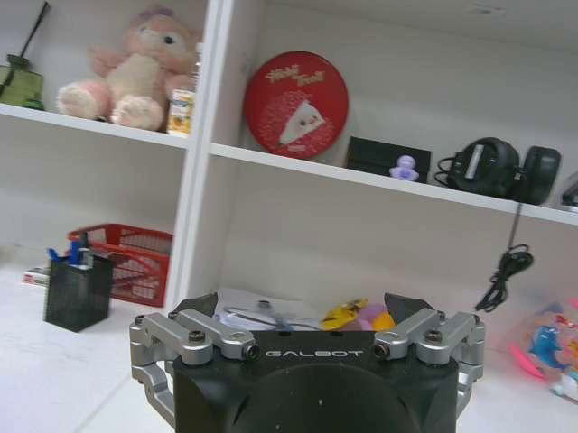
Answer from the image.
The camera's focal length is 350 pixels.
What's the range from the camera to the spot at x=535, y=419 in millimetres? 576 millimeters
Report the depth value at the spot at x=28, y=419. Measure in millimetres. 393 millimeters
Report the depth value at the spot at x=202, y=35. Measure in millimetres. 753 millimeters
